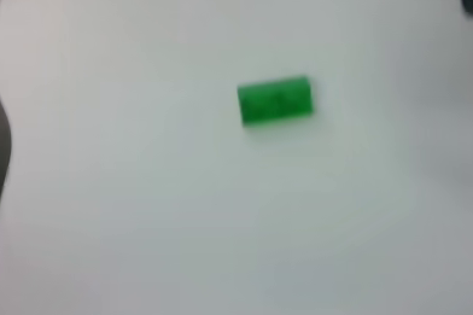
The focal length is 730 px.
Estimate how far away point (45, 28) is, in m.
0.341
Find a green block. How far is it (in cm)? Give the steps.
Location: (285, 98)
Endpoints: (241, 106), (310, 95)
Size in pixels = sqrt((310 - 241)^2 + (106 - 95)^2) = 70 px
True size: about 3.0 cm
Distance = focal length * true size / size in pixels = 730 * 3.0 / 70 = 31.3 cm
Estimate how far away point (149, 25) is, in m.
0.340
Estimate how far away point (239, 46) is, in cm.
33.5
